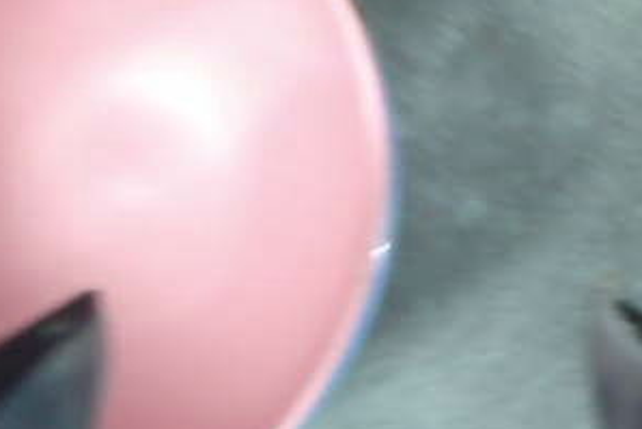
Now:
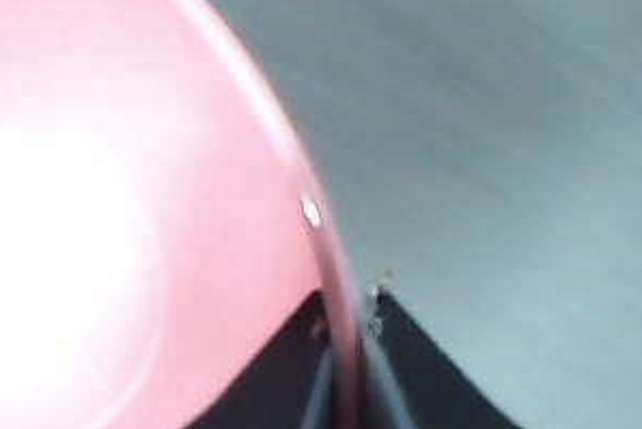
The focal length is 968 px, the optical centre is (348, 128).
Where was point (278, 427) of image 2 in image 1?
on the gripper
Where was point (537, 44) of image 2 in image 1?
out of view
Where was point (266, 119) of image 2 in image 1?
moved
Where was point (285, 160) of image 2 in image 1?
moved
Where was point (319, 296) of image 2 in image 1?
on the gripper
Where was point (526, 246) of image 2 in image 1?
out of view
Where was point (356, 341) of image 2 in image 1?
on the gripper
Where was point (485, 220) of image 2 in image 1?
out of view
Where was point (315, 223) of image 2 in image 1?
moved
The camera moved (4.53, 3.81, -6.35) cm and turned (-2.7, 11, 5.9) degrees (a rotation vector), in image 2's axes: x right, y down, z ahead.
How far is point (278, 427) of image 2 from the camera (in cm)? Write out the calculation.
Match in image 1: it moves with the camera, so can't triangulate
Depth by eye ≈ 9.2 cm
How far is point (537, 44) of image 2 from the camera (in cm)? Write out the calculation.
Match in image 1: out of view, so can't triangulate
Depth by eye ≈ 34.0 cm
